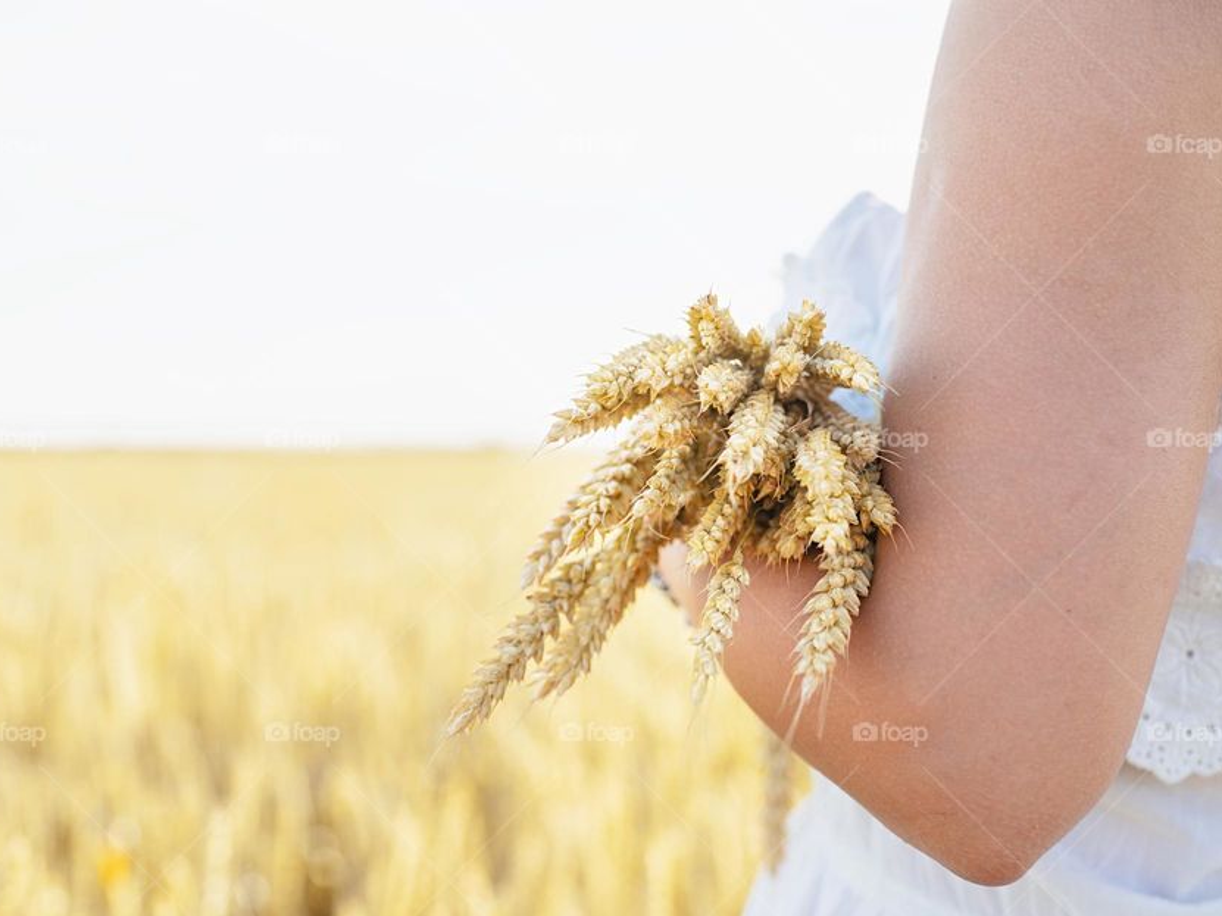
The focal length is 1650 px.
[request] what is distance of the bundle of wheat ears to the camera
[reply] Looks like 52.5 centimeters.
